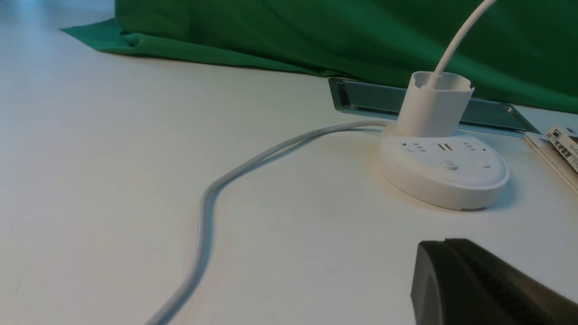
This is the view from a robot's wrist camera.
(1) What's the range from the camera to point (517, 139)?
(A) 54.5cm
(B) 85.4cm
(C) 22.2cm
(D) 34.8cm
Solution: (A) 54.5cm
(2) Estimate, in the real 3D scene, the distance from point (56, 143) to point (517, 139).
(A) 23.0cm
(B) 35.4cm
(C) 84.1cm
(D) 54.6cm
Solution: (D) 54.6cm
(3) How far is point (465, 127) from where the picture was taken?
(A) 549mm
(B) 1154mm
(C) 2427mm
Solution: (A) 549mm
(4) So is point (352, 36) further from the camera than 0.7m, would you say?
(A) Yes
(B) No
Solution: (B) No
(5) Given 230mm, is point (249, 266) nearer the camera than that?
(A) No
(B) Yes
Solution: (A) No
